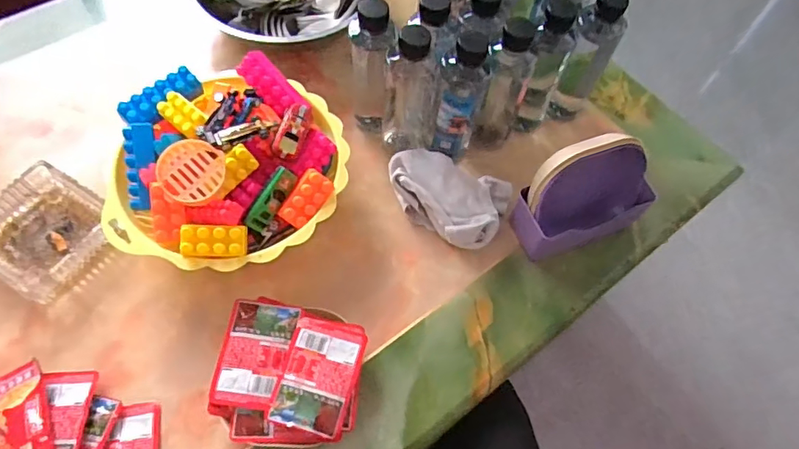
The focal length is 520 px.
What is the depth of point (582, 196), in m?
0.506
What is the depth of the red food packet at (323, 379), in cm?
48.2
